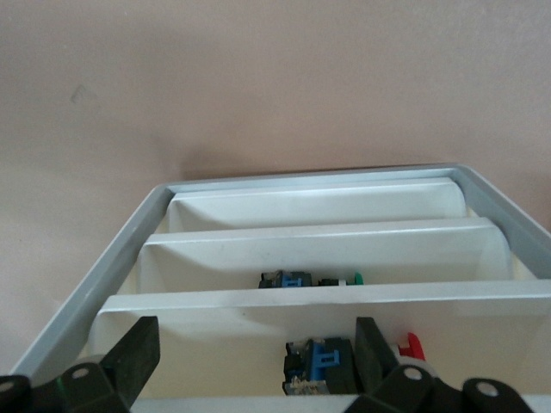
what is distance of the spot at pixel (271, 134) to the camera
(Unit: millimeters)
Its depth is about 297 millimeters.

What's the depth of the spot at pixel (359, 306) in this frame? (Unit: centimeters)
Somewhere near 17.7 centimeters.

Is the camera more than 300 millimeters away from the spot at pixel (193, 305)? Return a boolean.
false

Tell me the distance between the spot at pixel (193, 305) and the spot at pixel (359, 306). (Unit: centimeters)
roughly 9.0 centimeters

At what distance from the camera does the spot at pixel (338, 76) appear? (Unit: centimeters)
Approximately 26.8 centimeters.

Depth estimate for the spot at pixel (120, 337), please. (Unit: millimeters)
The camera is 188 millimeters from the spot at pixel (120, 337).

